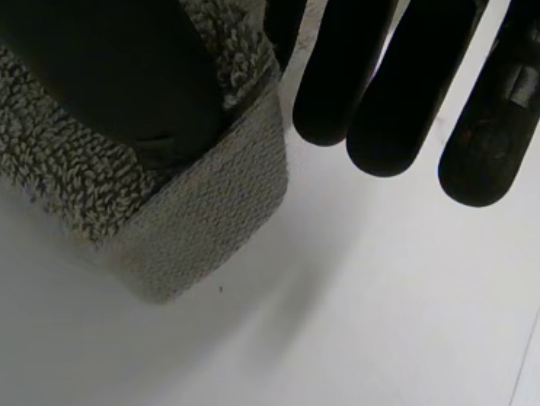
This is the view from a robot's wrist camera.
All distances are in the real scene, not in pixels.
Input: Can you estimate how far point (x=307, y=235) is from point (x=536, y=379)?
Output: around 0.137m
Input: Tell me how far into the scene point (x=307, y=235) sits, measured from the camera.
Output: around 0.216m
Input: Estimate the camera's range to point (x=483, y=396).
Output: around 0.233m
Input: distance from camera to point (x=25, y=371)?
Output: around 0.140m
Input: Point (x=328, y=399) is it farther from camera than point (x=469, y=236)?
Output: no
